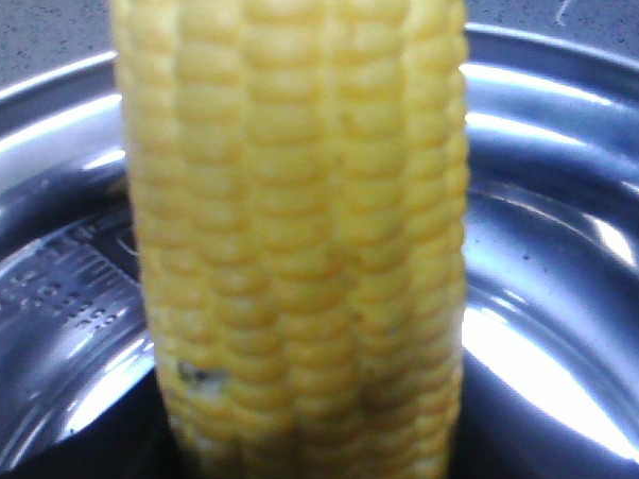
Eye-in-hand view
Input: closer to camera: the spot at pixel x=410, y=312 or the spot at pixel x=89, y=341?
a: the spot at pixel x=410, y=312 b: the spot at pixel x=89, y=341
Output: a: the spot at pixel x=410, y=312
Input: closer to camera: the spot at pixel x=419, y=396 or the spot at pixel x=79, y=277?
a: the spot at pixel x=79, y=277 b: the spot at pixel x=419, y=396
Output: b: the spot at pixel x=419, y=396
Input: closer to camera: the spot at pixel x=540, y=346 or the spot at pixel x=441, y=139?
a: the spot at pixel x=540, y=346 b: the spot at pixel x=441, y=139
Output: b: the spot at pixel x=441, y=139
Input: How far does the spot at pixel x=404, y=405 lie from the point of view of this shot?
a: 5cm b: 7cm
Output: b: 7cm
